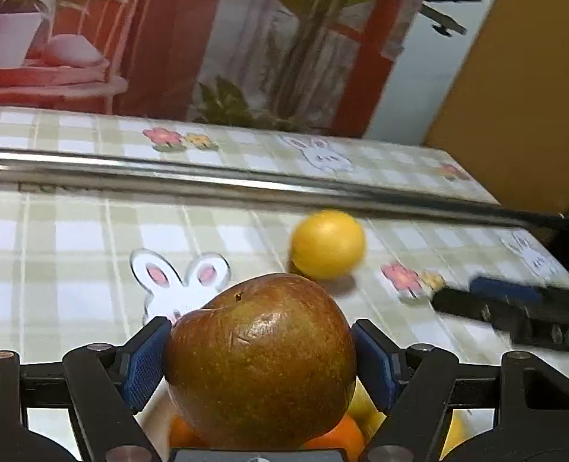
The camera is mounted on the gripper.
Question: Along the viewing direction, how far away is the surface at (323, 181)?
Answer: Approx. 17.1 in.

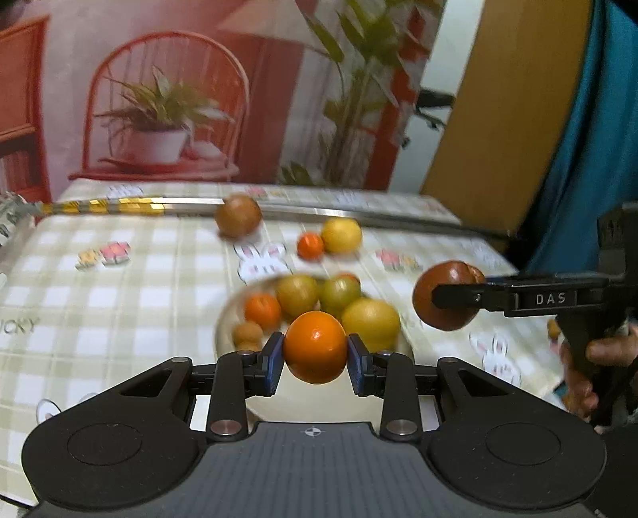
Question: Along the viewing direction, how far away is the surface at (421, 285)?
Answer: Approx. 9.1 in.

